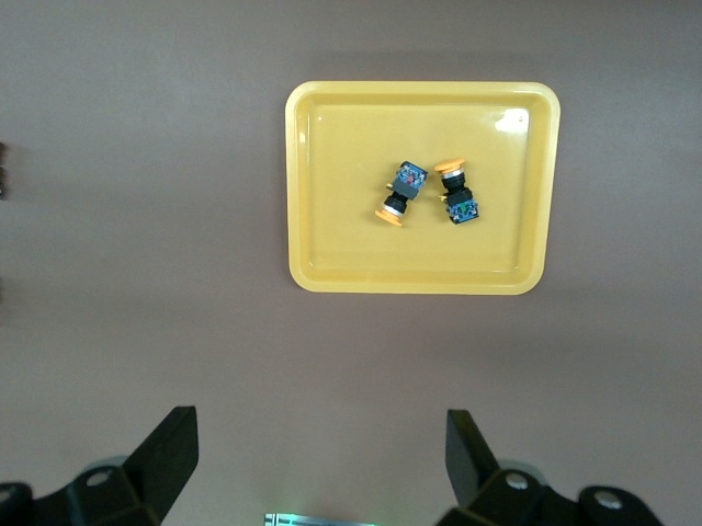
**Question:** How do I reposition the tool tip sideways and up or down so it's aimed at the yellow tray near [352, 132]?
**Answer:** 0.013 m to the right, 0.186 m up.

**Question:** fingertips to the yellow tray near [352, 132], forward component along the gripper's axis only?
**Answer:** 0.409 m.

